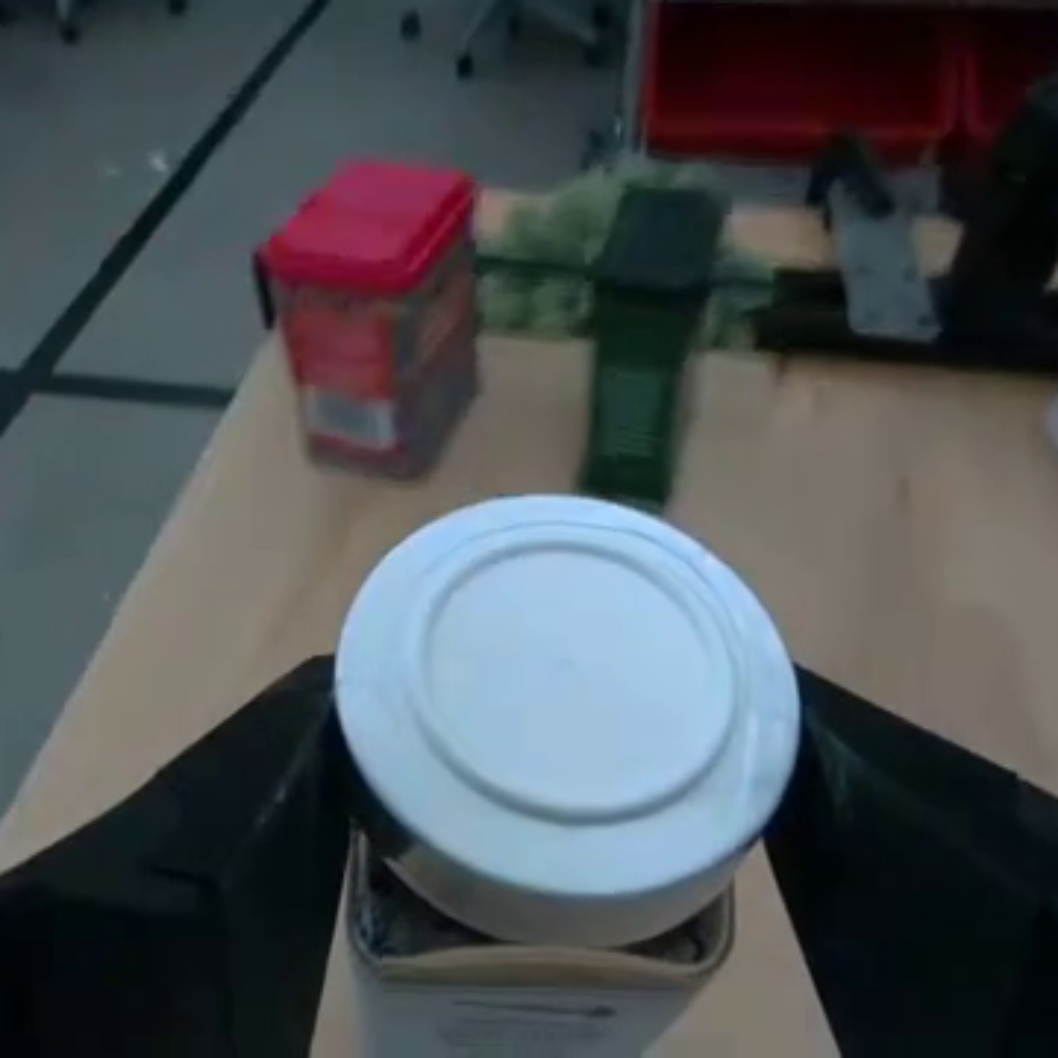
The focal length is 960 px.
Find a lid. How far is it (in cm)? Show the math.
Position in the image: (368, 233)
Edge pixels: (294, 216), (457, 236)
Size in pixels = sqrt((457 - 294)^2 + (236 - 216)^2) = 164 px
Real size ≈ 4.8 cm
Distance = focal length * real size / size in pixels = 960 * 4.8 / 164 = 28.1 cm
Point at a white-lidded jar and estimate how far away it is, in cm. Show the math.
Position in the image: (571, 715)
Edge pixels: (342, 721), (797, 721)
Size in pixels = 797 - 342 = 455 px
Real size ≈ 4.3 cm
Distance = focal length * real size / size in pixels = 960 * 4.3 / 455 = 9.1 cm
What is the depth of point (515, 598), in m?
0.10
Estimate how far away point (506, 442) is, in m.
0.33
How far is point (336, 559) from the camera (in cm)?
29.7
